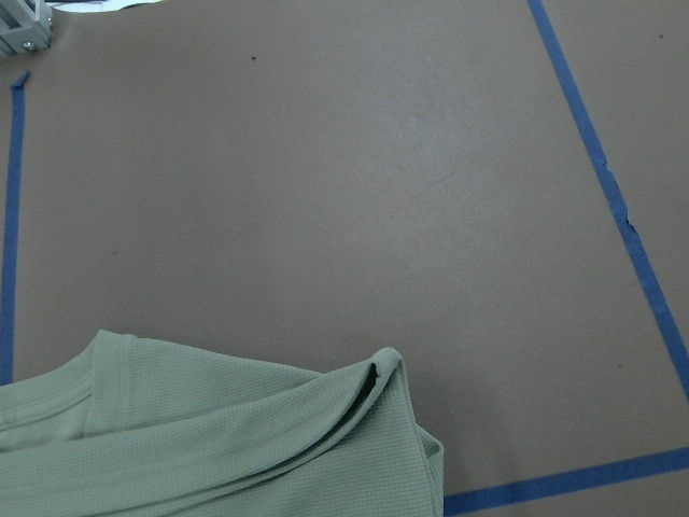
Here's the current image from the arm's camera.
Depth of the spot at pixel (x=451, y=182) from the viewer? 13.0 in.
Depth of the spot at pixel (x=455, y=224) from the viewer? 12.6 in.
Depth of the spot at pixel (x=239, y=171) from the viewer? 13.6 in.
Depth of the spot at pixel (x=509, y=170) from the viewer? 12.9 in.
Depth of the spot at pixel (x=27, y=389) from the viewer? 12.0 in.
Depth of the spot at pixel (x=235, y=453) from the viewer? 11.0 in.
